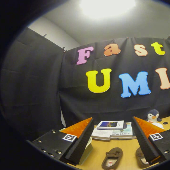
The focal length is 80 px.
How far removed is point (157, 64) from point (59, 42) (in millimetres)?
2086

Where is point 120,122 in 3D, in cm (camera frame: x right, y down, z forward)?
(29.4, 39.0, 57.2)

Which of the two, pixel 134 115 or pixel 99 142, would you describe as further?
pixel 134 115

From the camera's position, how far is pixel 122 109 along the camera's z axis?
2.463 feet

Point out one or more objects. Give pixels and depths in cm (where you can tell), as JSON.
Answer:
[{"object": "plush penguin", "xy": [153, 116], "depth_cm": 36.3}, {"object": "bench", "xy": [125, 146]}]

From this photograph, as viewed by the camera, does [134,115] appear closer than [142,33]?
Yes

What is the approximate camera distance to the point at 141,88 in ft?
2.195

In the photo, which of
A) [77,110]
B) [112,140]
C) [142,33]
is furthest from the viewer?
[142,33]

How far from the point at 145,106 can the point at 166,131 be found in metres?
0.823

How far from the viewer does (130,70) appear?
763mm

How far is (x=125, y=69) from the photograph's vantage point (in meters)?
0.796

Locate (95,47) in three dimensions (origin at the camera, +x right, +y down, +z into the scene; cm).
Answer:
(11.5, -65.6, 106.2)

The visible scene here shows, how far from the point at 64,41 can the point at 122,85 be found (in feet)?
6.529

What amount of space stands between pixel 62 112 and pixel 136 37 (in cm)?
177.1

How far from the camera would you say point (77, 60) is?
1.162 m

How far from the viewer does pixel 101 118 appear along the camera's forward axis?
2.778 ft

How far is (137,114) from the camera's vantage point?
0.647m

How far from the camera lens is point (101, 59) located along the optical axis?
978 millimetres
